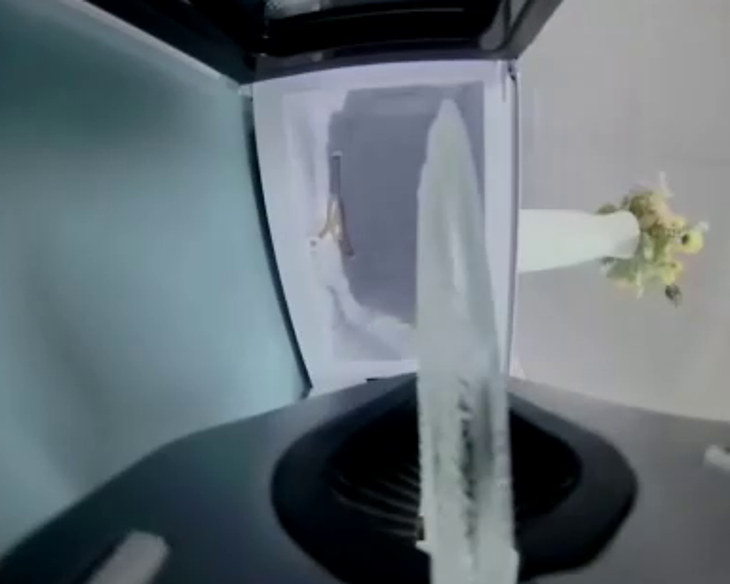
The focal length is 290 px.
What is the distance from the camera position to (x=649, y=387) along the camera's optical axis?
7.727ft

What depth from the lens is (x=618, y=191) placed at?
7.950 feet

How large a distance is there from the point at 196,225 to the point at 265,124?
10.9 centimetres

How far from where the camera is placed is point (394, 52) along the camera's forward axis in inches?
6.28

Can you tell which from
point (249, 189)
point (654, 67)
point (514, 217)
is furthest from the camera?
point (654, 67)

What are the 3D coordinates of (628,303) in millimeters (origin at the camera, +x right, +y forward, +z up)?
(3130, 2594, -287)

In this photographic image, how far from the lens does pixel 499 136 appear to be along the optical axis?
19.8 centimetres

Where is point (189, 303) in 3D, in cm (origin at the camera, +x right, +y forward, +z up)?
(-12.5, 20.1, -1.1)

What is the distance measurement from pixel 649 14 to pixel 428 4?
3.647 meters

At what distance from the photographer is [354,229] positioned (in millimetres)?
471

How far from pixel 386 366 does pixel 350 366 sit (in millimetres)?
42

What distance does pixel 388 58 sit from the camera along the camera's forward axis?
17.0 centimetres

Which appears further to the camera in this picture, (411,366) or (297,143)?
(411,366)

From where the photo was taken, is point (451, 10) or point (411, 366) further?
point (411, 366)

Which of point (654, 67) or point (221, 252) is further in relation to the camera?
point (654, 67)

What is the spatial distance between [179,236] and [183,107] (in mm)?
89

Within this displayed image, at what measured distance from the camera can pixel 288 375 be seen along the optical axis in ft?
1.135

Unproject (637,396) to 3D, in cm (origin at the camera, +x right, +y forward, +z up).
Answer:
(312.0, 245.8, -145.7)

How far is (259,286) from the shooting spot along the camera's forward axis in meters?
0.293

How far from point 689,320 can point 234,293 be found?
3554mm

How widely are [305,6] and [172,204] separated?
15.3 centimetres

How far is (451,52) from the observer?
0.507 feet

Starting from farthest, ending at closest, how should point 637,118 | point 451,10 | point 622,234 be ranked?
point 637,118 → point 622,234 → point 451,10
